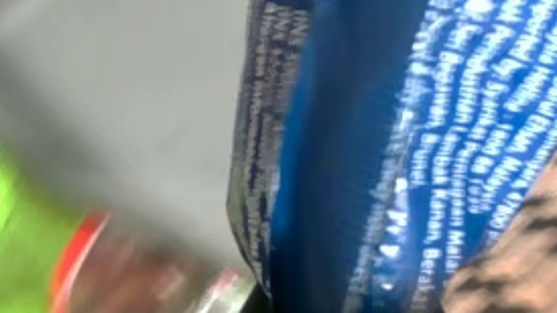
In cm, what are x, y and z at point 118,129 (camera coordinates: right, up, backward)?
(-8.3, 1.5, -35.6)

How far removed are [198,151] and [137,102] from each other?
4.1 cm

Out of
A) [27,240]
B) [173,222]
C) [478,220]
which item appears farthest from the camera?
[173,222]

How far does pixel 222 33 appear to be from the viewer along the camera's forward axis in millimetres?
346

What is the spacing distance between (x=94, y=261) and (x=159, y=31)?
12.1cm

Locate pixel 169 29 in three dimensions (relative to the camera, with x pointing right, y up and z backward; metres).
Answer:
(-0.056, 0.067, -0.346)

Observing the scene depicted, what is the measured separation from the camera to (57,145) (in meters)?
0.358

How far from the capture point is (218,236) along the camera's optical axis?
0.366 meters

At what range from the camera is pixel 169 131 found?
35.6 cm

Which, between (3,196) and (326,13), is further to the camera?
(3,196)

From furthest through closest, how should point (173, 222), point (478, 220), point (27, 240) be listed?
point (173, 222) > point (27, 240) > point (478, 220)

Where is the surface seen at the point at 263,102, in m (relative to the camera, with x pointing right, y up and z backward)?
(-0.002, 0.007, -0.085)

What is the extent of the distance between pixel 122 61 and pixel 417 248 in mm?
303

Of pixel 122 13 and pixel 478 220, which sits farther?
pixel 122 13

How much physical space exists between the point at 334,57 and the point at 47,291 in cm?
29.5

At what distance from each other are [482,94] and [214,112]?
295 mm

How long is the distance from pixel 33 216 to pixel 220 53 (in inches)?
4.91

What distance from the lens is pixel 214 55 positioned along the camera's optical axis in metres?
0.348

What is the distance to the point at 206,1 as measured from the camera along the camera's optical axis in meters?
0.344

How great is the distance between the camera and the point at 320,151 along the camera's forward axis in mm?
75

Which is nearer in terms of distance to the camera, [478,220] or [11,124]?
[478,220]

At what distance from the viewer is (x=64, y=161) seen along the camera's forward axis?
1.179 ft

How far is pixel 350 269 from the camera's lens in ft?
0.230
